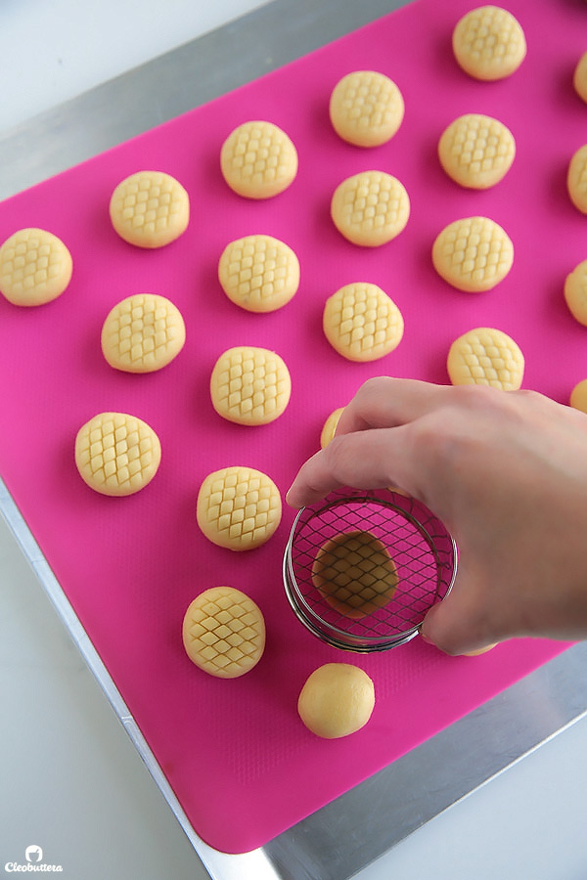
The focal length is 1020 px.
1. the depth at the patterned cookie dough located at x=224, y=632 in cm? No need to be exact.
46
2. Say the depth of the smooth dough ball located at x=337, y=700. In cm, please. No need to be exact.
45
3. Test: the metal mesh strainer width greater than 3.4 centimetres?
Yes.
4. What's the grasp width for the smooth dough ball located at x=337, y=700 in cm? No need to be exact.
4
5. Could you tell me how far apart the smooth dough ball located at x=337, y=700 and the metal mesh strainer located at x=366, y=567 really are in cm? No need to be exact.
6
6. width check, the patterned cookie dough located at x=224, y=632 vs 6 centimetres: is it wider
No.
7. Can you tell how far the metal mesh strainer is from the camera in cm? No need to be exact.
46
